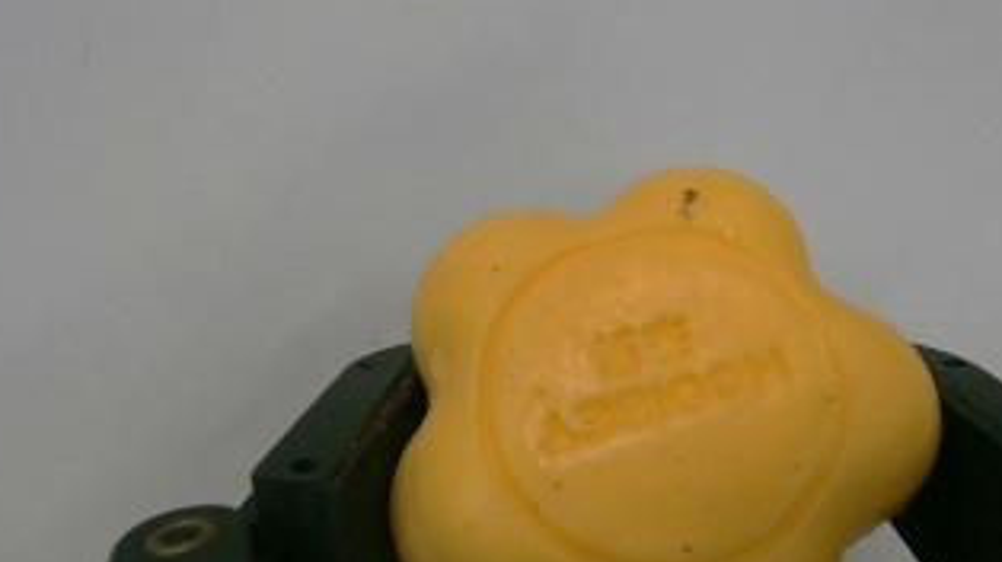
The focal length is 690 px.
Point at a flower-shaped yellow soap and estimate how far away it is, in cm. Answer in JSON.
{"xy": [678, 432], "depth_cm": 6.6}
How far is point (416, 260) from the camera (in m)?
0.149
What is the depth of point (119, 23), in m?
0.176
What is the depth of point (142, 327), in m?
0.143
